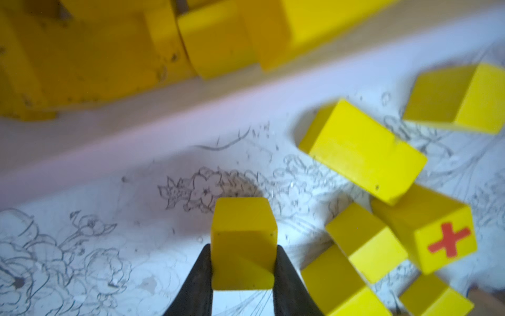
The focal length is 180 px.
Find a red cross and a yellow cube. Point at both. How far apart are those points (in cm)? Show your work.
Red cross: pixel (448, 242), depth: about 8.8 cm
Yellow cube: pixel (244, 225), depth: about 7.9 cm
Difference across the image: about 10.2 cm
Depth difference = 8.8 - 7.9 = 0.9 cm
Distance = sqrt(difference across the image^2 + depth difference^2) = sqrt(10.2^2 + 0.9^2) = 10.2 cm
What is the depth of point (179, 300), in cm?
6.1
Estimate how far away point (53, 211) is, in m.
0.100
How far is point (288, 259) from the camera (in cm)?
8.0
